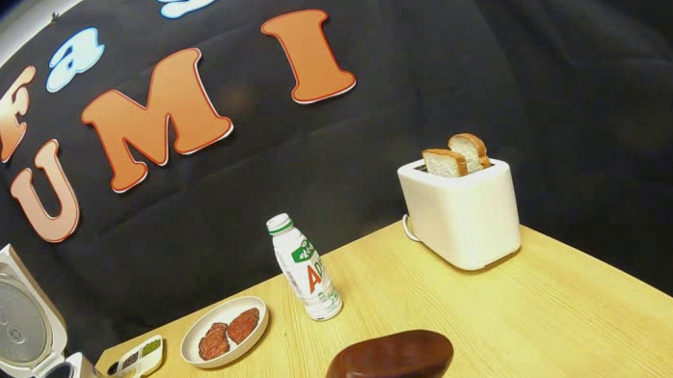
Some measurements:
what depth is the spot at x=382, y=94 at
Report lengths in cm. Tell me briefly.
I'd estimate 77 cm.
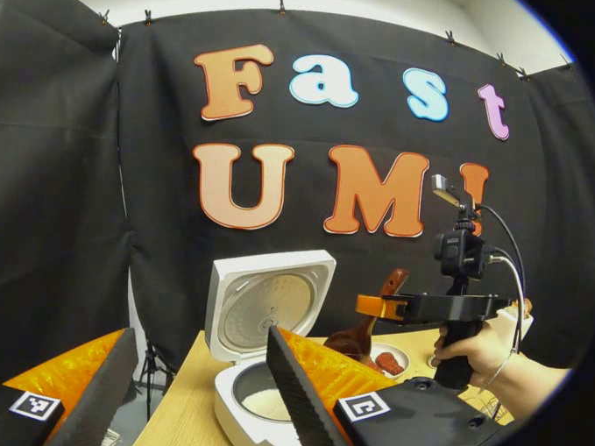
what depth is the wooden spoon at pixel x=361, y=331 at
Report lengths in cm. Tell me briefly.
I'd estimate 33 cm.
